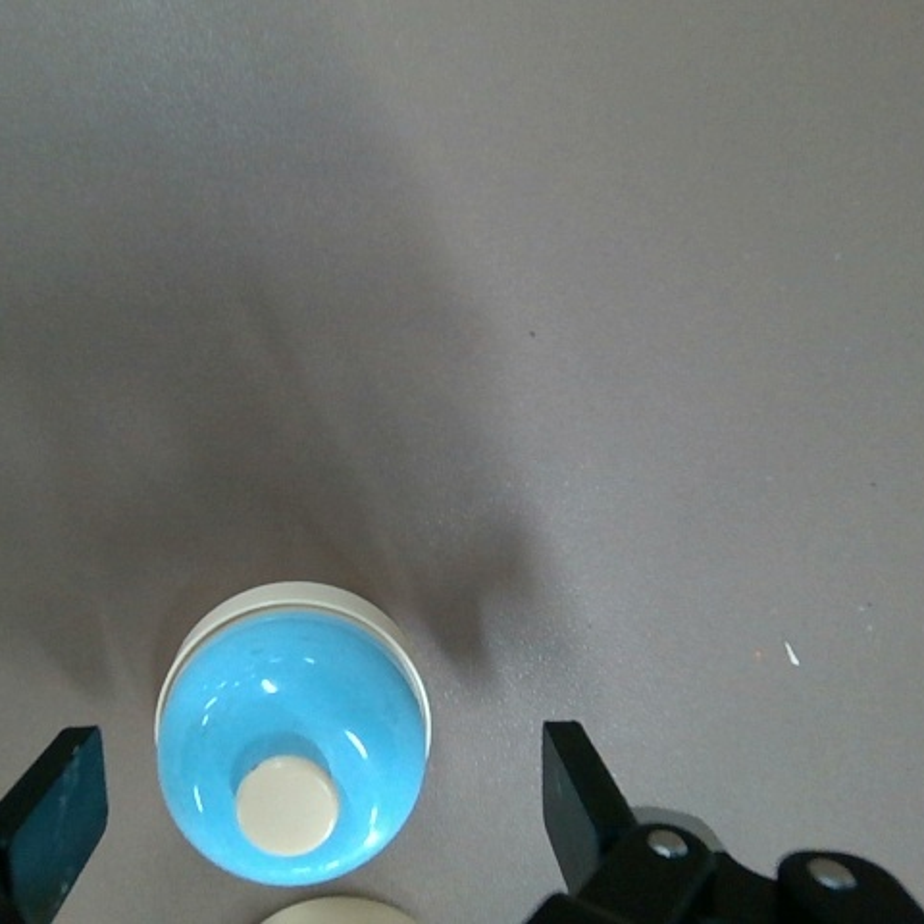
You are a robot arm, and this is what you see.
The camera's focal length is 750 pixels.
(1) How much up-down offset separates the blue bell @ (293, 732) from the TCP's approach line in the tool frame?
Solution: up by 0.4 inches
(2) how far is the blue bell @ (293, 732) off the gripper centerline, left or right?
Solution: left by 0.2 inches
